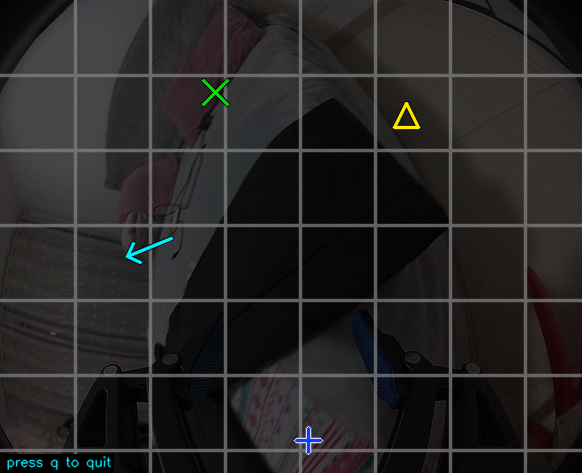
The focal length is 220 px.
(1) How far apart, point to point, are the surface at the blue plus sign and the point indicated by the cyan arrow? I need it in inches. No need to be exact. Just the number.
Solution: 111
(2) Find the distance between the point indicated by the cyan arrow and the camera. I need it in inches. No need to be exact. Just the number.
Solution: 84
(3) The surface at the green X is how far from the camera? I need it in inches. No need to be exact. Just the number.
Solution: 28
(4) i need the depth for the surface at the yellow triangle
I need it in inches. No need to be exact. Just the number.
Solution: 22
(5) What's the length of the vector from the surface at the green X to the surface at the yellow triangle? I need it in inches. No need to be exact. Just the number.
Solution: 30
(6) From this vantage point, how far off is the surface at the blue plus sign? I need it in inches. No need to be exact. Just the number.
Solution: 5
